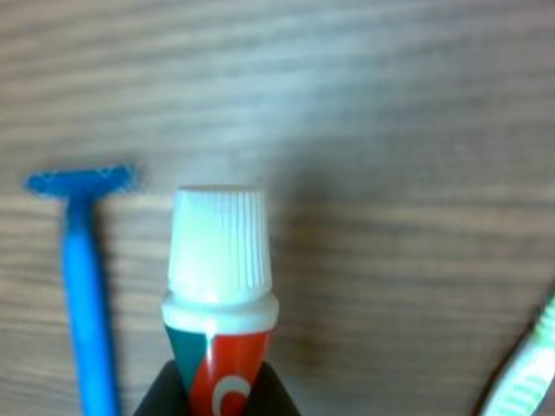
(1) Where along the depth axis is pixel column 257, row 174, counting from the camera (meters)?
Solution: 0.181 meters.
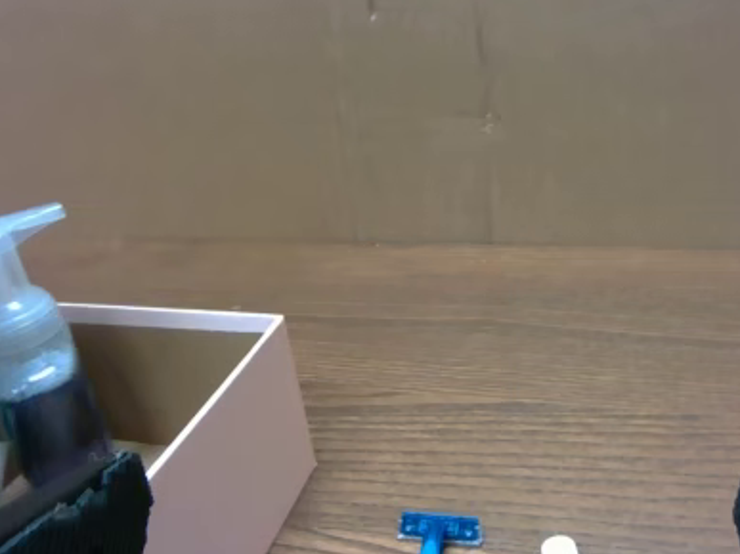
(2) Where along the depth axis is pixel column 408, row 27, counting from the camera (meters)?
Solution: 0.571 meters.
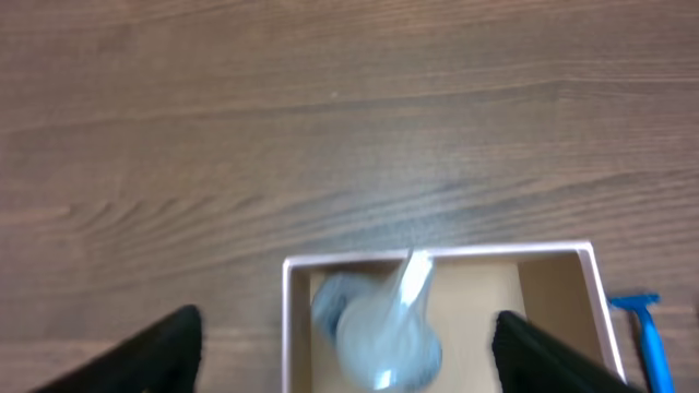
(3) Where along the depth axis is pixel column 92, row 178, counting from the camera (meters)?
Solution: 0.344 meters.
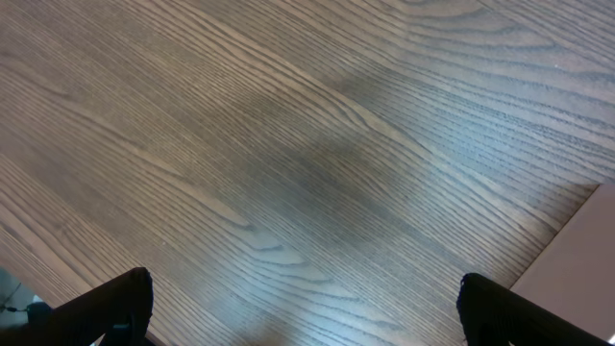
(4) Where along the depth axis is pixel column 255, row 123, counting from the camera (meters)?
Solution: 0.321 meters.
